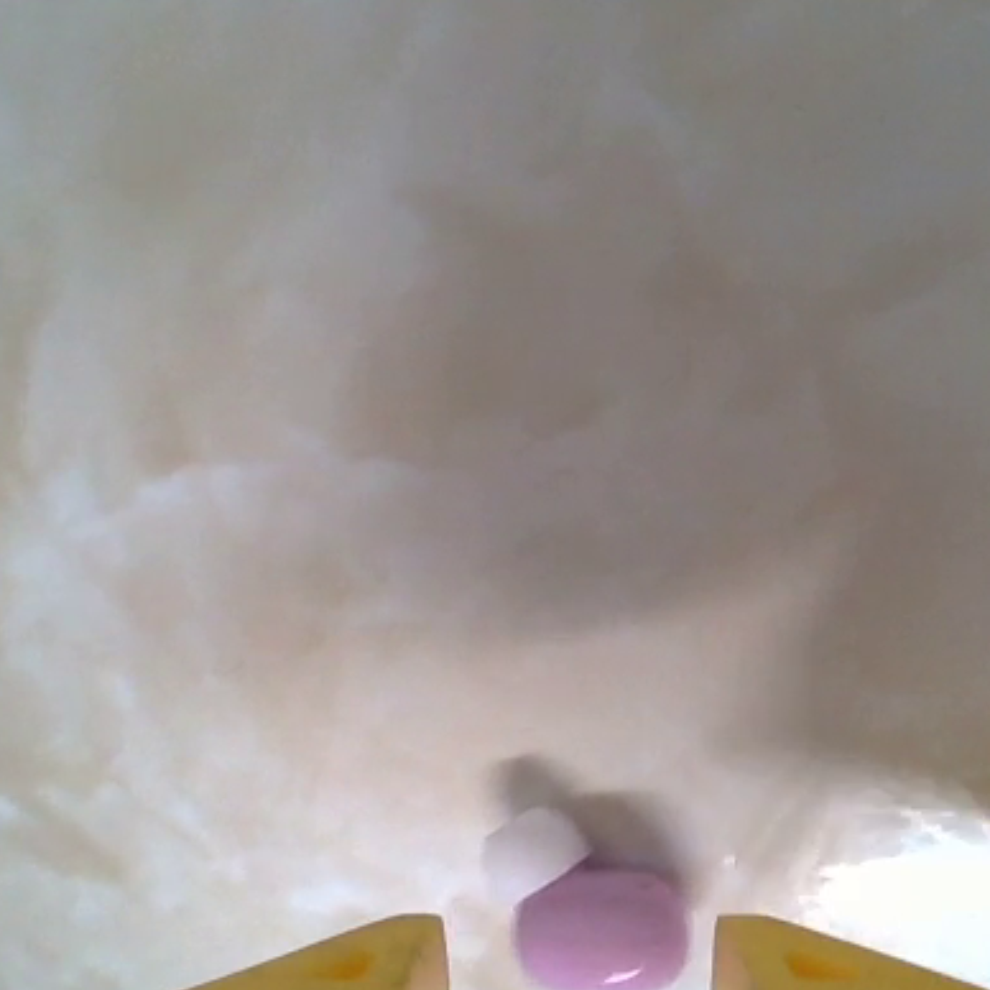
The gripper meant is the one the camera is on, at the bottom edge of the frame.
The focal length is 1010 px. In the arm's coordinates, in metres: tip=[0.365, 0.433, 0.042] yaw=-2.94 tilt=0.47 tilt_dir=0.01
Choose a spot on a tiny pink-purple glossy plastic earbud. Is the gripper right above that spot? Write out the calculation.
Tiny pink-purple glossy plastic earbud: pixel (600, 932)
Where the gripper would land: (689, 806)
Offset right in the picture ≈ -0.006 m
Offset up in the picture ≈ -0.010 m
Picture right, in the arm's axes = (cos(yaw), sin(yaw)) = (cos(-2.94), sin(-2.94)) = (-0.980, -0.200)
Picture up, in the arm's axes = (-sin(yaw), cos(yaw)) = (0.200, -0.980)
Move = offset right * picture right + offset up * picture up = -0.006 * (-0.980, -0.200) + (-0.010) * (0.200, -0.980) = (0.004, 0.011) m
New position = tip + move = (0.365, 0.433) + (0.004, 0.011) = (0.369, 0.444) m
Length of the move = sqrt(0.004^2 + 0.011^2) = 0.012 m
Lined up (within 0.02 m)? 0.012 < 0.02, so yes
